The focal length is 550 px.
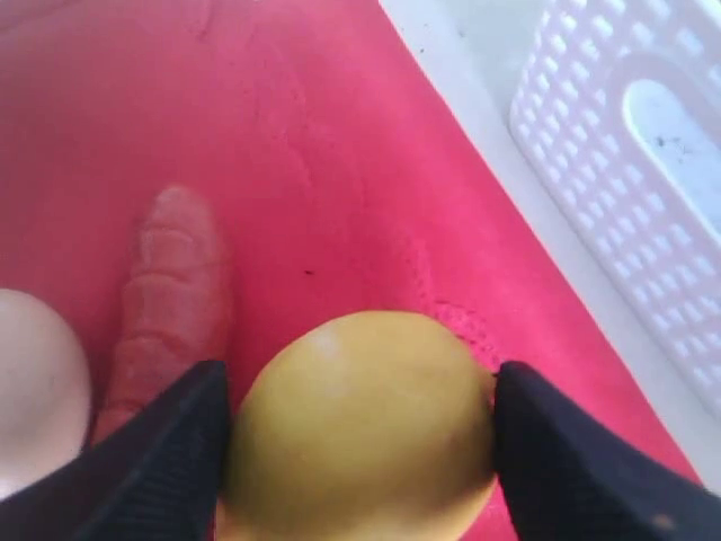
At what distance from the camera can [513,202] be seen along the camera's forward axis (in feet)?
0.549

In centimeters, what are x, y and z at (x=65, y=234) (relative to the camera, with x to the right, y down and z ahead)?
(-8.7, -0.4, 16.7)

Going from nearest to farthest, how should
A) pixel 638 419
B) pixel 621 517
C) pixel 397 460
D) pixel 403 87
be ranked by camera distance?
pixel 621 517 < pixel 397 460 < pixel 638 419 < pixel 403 87

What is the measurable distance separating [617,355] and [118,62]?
17.7 centimetres

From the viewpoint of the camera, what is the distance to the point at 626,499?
0.228ft

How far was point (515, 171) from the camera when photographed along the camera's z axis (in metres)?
0.181

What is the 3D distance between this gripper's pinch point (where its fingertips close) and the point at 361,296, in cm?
4.3

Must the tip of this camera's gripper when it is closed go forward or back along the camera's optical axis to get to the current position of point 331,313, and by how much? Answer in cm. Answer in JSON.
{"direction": "forward", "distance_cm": 3.9}

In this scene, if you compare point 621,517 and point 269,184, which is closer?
point 621,517

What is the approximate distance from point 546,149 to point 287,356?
0.102 metres

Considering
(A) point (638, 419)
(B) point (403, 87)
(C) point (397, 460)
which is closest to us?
(C) point (397, 460)

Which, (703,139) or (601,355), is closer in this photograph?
(601,355)

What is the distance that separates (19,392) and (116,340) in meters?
0.036

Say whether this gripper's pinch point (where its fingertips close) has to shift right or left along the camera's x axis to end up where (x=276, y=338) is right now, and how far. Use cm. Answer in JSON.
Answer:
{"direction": "left", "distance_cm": 2.3}

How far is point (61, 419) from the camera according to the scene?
125 millimetres

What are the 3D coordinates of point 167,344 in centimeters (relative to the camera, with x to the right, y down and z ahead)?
(-4.6, 2.3, 13.4)

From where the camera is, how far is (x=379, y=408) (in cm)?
10.4

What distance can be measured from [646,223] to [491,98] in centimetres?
7.1

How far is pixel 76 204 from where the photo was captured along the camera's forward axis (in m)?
0.169

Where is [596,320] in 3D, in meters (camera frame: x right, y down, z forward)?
(0.070, 0.021, 0.165)

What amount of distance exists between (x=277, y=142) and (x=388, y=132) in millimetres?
35

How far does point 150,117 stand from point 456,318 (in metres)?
0.114

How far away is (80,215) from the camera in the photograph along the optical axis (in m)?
0.168

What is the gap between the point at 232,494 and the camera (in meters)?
0.108

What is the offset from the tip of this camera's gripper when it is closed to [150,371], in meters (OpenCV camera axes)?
(-0.048, -0.003, 0.011)

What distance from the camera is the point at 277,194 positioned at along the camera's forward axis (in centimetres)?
17.0
